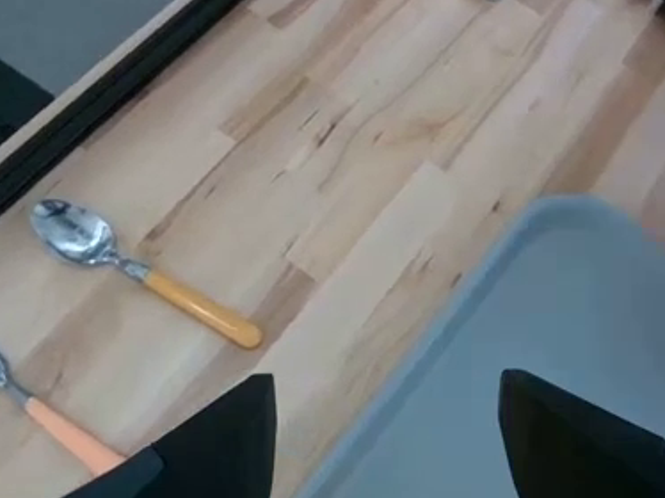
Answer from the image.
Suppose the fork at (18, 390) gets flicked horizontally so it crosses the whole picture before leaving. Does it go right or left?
Right.
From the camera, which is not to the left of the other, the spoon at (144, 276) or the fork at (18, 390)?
The spoon.
